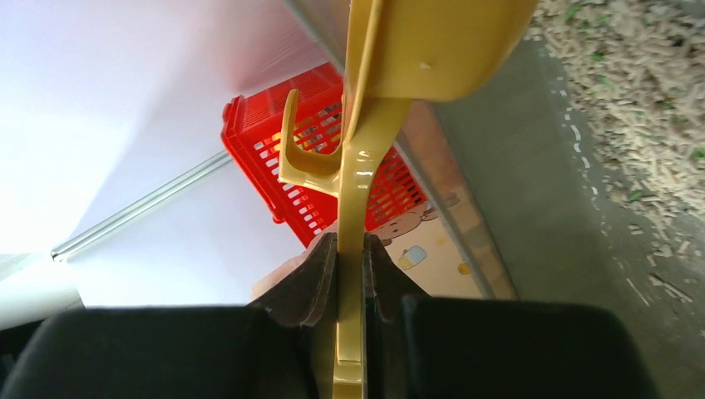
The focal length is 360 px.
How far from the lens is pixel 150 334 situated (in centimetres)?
3.3

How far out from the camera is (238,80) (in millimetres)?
710

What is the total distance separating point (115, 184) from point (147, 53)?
0.423 metres

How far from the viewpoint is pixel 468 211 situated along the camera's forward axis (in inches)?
7.79

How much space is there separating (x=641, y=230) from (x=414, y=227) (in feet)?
0.519

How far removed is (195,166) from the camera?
3.152 feet

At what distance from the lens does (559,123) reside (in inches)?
7.49

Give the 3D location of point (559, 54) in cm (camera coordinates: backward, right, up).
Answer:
(-16.6, 9.9, 6.7)

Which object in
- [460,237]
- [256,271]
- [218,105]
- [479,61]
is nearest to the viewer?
[479,61]

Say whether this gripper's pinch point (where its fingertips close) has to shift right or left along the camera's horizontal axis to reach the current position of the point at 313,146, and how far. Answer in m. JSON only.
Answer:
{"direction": "left", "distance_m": 0.047}

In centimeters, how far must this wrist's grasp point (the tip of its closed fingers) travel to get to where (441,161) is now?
7.4

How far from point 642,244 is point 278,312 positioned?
0.666 feet

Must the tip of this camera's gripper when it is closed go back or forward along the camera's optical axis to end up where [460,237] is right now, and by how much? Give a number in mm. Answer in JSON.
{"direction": "forward", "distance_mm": 44}

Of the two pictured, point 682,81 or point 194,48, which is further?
point 194,48

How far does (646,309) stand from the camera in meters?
0.209

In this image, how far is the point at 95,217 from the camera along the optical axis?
3.025 ft

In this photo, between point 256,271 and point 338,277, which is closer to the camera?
point 338,277

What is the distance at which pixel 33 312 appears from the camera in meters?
1.724

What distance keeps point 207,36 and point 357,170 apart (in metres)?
0.569

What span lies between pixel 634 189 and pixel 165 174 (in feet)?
3.153

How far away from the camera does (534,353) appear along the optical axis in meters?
0.031

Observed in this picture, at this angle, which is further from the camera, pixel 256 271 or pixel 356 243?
pixel 256 271

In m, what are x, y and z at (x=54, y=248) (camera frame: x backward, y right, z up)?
(-0.959, -0.800, -0.137)

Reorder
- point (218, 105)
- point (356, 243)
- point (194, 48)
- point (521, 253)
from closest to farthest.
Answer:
point (356, 243) → point (521, 253) → point (194, 48) → point (218, 105)

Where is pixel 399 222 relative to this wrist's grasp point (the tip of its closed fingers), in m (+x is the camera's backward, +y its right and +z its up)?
(-0.183, 0.053, -0.005)

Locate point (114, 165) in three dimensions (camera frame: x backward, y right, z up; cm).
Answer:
(-75.4, -50.0, 7.0)

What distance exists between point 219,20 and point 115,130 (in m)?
0.297
